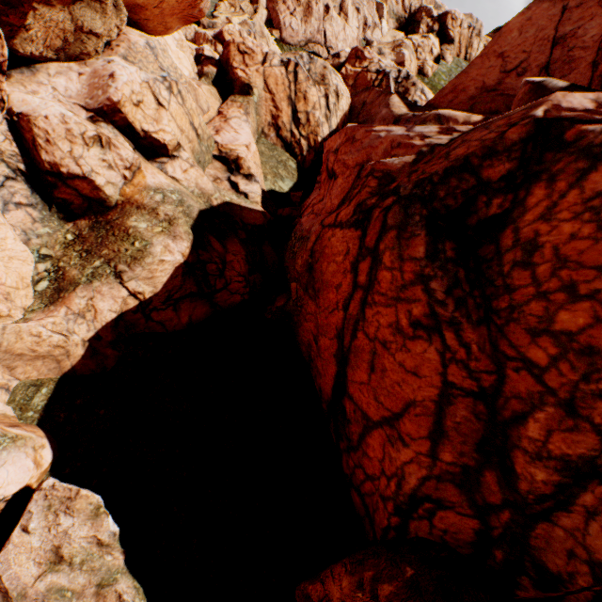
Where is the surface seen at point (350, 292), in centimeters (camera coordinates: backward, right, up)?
(-1010, 166, 30)

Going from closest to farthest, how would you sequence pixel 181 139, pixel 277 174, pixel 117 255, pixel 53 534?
pixel 53 534, pixel 117 255, pixel 181 139, pixel 277 174

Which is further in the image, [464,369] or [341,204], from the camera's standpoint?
[341,204]

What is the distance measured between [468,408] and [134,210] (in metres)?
14.4

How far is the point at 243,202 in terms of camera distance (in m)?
18.0

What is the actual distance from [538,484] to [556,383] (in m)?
2.20

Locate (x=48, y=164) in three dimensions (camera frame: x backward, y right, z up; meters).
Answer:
(-11.86, -9.95, 5.39)

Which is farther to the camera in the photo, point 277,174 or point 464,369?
point 277,174

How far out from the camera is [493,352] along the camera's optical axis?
635 cm

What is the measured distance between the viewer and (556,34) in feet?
76.1

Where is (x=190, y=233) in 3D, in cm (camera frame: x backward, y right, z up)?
(-1388, -510, 310)

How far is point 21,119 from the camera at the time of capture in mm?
11320

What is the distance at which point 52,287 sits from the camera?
11812 mm

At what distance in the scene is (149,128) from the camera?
13984 millimetres

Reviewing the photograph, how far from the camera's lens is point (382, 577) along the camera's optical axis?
695cm

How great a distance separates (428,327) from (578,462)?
364cm

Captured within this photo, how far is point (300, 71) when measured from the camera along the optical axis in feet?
83.8

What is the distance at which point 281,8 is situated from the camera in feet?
110

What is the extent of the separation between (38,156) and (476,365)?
16710 millimetres

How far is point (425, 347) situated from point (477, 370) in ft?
3.92

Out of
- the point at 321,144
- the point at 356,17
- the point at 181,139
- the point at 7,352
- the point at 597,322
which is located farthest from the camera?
the point at 356,17

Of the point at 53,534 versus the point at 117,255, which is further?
the point at 117,255

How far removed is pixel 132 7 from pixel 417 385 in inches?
884
